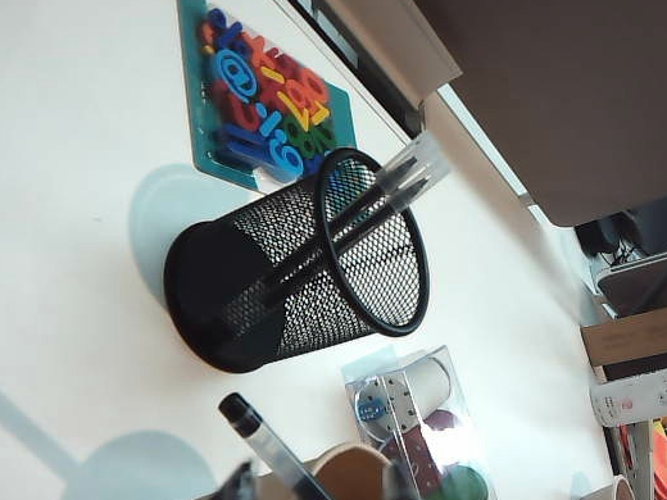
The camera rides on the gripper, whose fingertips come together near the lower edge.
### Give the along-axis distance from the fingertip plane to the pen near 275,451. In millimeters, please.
about 53 millimeters

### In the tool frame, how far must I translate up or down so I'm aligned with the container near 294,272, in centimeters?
down 4.5 centimeters

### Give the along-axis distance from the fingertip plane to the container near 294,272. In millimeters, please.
about 144 millimeters

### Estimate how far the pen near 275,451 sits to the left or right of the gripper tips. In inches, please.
left 0.8 inches

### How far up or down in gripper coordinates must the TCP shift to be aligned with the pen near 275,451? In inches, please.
down 2.0 inches

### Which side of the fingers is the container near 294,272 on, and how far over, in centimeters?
left 2.7 centimeters

